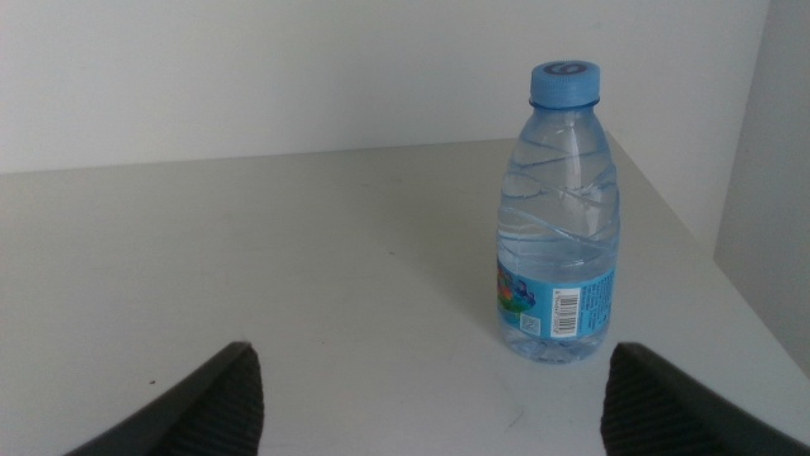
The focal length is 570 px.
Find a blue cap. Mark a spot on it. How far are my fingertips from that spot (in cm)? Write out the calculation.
Where the fingertips would meet: at (436, 380), depth ≈ 11.9 cm
Blue cap: at (565, 82), depth ≈ 26.4 cm
Ahead = object depth - fingertip depth = 26.4 - 11.9 = 14.5 cm
Right of the fingertips ≈ 6.7 cm
Down from the fingertips ≈ -9.8 cm
Total distance = √(ahead² + right² + down²) = √(14.5² + 6.7² + (-9.8)²) = 18.7 cm
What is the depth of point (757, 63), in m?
0.582
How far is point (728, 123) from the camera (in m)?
0.623
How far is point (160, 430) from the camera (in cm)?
8.1
